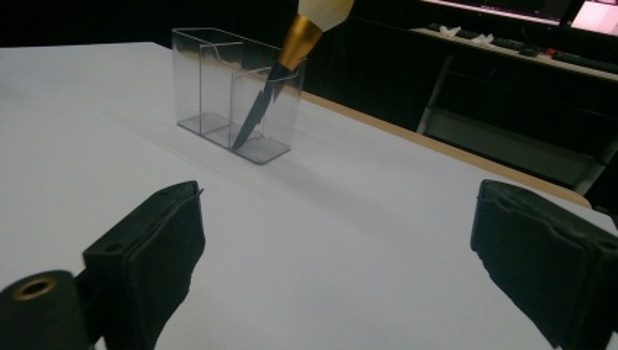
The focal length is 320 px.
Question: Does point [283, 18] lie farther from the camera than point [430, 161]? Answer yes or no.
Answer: yes

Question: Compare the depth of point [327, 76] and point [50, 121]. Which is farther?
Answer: point [327, 76]

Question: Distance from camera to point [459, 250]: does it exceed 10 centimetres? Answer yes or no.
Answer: yes

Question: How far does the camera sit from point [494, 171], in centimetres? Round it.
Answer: around 46 centimetres

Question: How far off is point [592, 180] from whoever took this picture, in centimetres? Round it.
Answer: around 138 centimetres

